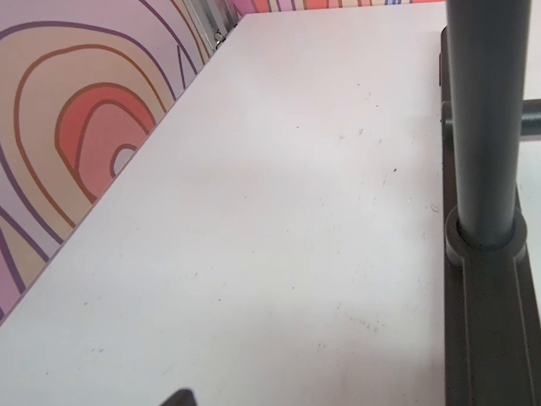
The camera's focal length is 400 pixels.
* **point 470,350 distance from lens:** 126 millimetres.
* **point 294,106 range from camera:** 313 millimetres.
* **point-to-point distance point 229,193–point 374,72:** 144 millimetres.
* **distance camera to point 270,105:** 324 millimetres.
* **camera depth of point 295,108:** 312 millimetres.
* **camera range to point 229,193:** 275 millimetres.
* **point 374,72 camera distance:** 310 millimetres.
